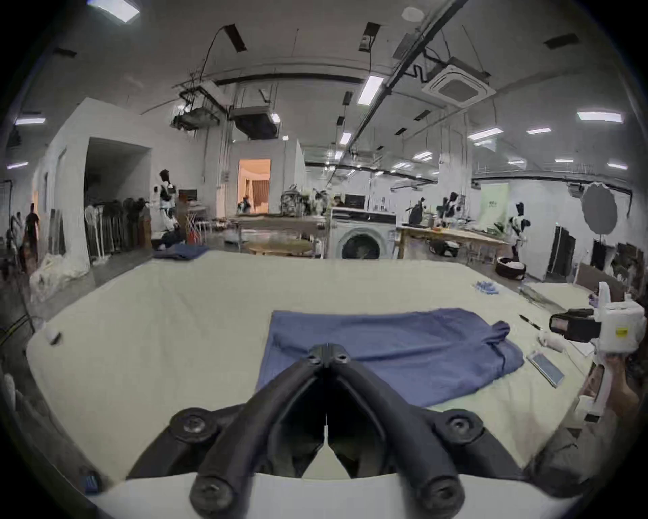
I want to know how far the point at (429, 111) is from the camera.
559.0 centimetres

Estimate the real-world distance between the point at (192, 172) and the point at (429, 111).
916.0 centimetres

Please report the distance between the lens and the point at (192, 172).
479.3 centimetres

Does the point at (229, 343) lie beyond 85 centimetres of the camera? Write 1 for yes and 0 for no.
0

